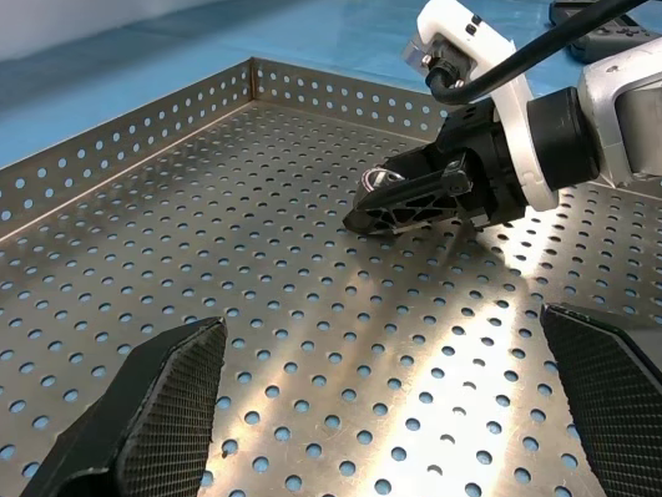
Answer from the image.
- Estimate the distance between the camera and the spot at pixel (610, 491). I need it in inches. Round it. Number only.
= 3
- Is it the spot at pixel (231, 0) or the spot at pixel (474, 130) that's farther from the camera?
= spot at pixel (231, 0)
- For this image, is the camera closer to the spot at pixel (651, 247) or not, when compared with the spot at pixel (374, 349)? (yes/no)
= No
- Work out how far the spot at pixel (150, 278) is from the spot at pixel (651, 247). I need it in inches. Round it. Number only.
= 11
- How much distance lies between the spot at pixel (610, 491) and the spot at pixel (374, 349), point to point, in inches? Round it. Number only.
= 6
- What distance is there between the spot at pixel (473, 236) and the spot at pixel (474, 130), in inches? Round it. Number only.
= 3
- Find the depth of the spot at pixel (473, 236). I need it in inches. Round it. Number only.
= 11
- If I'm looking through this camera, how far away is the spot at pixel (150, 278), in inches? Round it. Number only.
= 10
